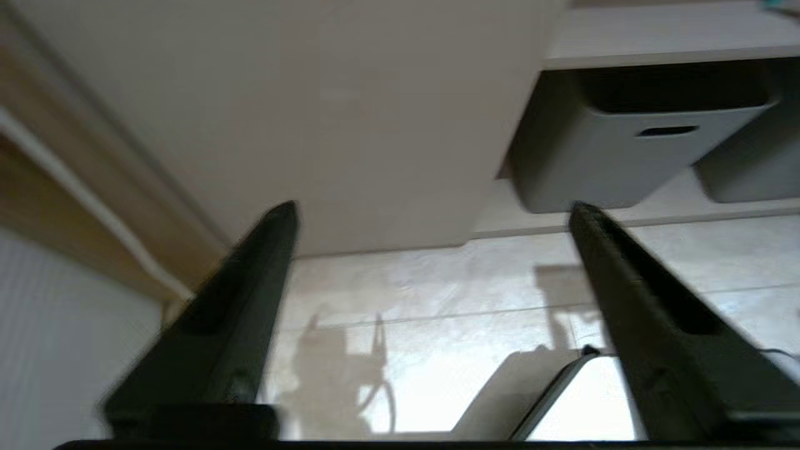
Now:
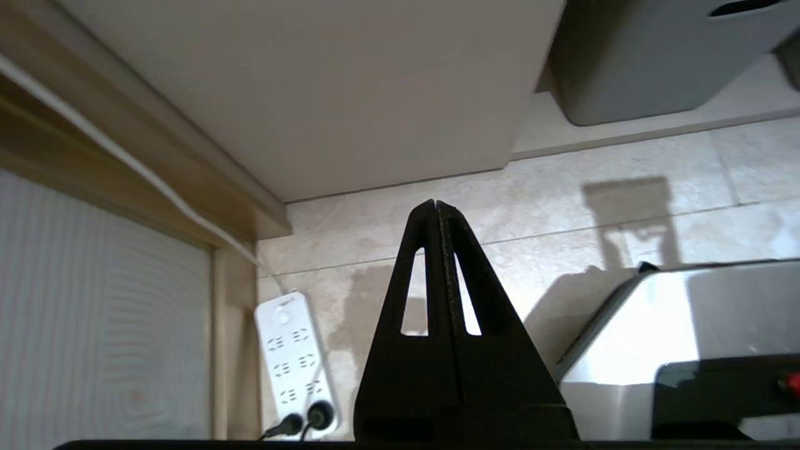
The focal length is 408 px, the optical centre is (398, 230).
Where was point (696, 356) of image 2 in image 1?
[633, 438]
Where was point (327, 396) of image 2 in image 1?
out of view
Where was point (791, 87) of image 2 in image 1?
[707, 197]
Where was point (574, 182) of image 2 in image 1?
[527, 264]
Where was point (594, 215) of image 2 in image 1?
[544, 296]
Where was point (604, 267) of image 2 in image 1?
[551, 347]
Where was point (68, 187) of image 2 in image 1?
[29, 233]
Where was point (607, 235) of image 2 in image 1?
[556, 315]
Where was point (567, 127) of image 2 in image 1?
[522, 213]
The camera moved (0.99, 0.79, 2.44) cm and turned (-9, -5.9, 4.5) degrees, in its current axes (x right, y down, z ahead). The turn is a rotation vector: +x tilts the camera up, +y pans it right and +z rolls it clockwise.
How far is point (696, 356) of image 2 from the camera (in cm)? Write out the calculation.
In image 1: (633, 438)
Lens distortion: small
Corrected for the turn = (633, 438) rotated by (9, 5.9, -4.5) degrees = (689, 353)
Disparity in x = 689 - 696 = -7 px, too small to triangulate
Depth by eye ≈ 40.6 cm
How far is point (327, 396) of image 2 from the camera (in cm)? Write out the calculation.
In image 1: out of view, so can't triangulate
Depth by eye ≈ 65.1 cm
